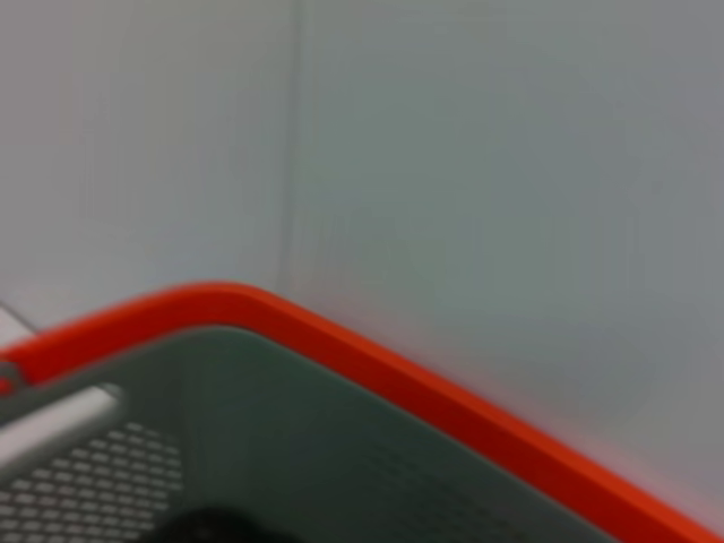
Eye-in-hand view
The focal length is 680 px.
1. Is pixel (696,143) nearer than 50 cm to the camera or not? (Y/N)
Y.
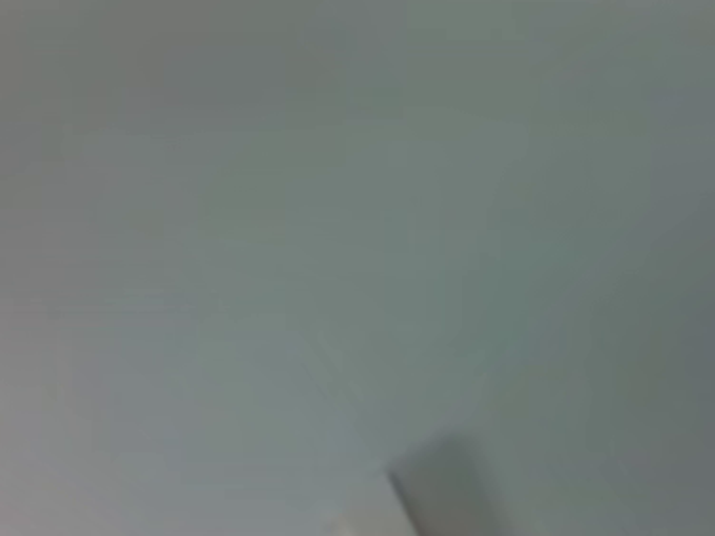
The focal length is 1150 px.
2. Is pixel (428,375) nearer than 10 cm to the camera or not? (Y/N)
N.
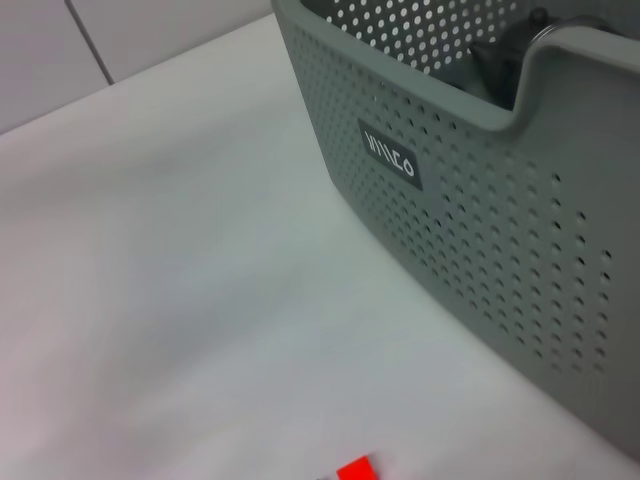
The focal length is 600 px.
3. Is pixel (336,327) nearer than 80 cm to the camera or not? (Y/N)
Y.
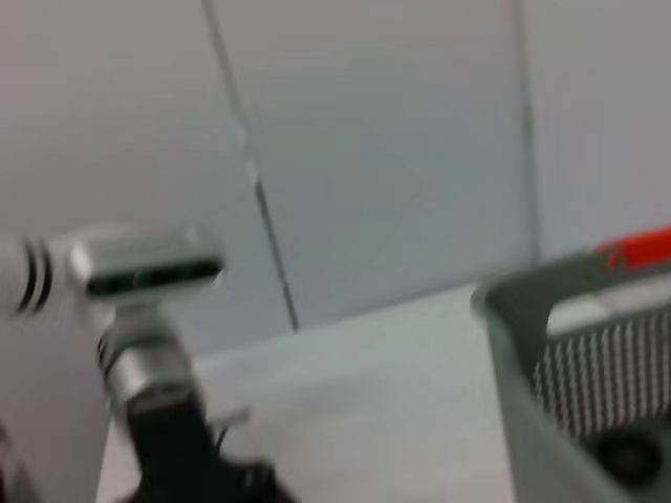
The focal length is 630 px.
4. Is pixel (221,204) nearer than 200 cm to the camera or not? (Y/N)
Y.
